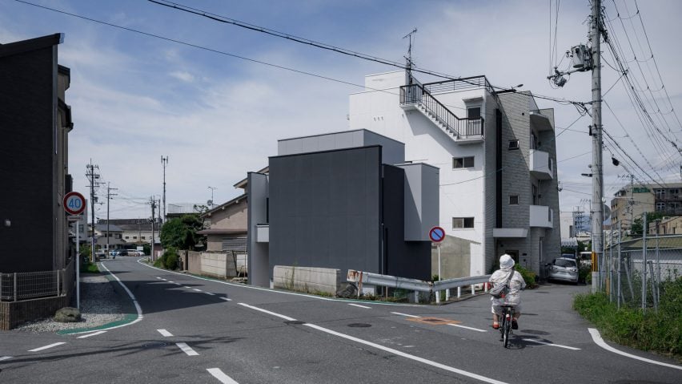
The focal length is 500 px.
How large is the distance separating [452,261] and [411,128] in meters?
9.11

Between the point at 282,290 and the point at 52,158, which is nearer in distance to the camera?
the point at 52,158

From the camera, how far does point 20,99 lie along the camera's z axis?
13.4m

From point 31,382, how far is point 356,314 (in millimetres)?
7833

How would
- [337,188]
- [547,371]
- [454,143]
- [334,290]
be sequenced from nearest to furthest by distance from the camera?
[547,371]
[334,290]
[337,188]
[454,143]

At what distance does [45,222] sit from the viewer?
13.8 m

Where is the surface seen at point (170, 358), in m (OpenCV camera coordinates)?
(-2.72, 2.65, 8.00)

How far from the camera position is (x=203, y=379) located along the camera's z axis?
677 centimetres

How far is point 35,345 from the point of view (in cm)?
934

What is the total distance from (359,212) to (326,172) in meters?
2.64

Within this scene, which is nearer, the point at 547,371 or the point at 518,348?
the point at 547,371

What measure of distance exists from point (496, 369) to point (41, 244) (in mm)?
12161

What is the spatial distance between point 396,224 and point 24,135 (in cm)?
1388

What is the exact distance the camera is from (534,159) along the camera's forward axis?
33750mm

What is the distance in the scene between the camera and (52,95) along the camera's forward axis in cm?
1433

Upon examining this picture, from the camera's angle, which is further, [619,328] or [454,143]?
[454,143]

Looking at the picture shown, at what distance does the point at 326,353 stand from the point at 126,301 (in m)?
11.5

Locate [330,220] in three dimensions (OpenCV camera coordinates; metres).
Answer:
(-0.43, 1.21, 21.67)

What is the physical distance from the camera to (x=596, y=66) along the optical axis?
18.4 meters

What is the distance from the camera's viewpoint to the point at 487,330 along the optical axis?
11078 millimetres

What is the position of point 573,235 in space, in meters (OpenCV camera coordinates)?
(34.87, 6.48, 75.38)

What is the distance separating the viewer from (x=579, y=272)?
37094 millimetres

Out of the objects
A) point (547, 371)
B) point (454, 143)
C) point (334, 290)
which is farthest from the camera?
point (454, 143)
